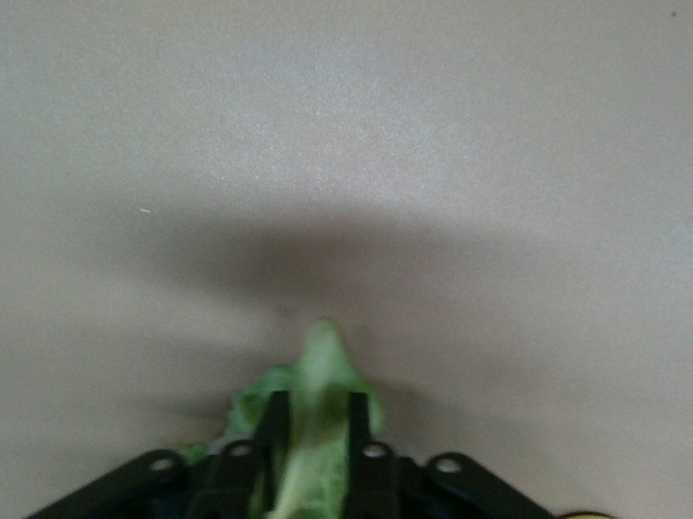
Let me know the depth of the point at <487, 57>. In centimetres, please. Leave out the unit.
15.5
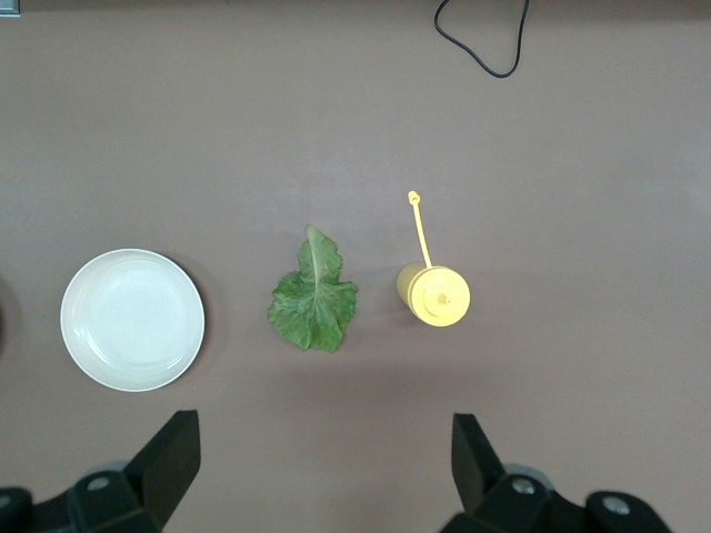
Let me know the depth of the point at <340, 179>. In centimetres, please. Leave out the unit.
60.3
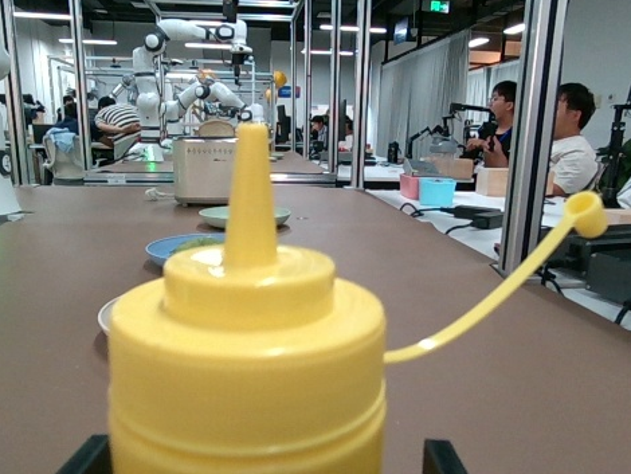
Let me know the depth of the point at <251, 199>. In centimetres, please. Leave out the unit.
10.7
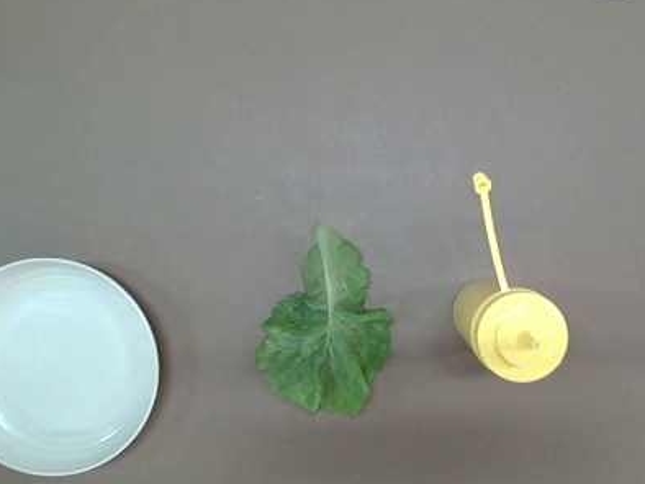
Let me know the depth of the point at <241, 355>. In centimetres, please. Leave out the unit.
59.6
